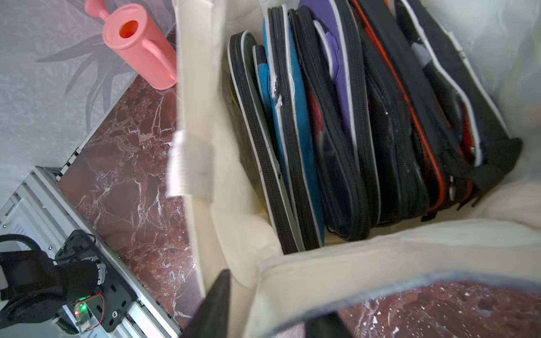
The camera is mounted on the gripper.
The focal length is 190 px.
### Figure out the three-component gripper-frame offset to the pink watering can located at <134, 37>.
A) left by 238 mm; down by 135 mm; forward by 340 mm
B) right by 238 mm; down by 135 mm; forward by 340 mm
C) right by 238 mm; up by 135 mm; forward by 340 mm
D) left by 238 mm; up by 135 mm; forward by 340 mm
D

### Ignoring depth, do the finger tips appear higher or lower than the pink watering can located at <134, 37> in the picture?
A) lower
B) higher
A

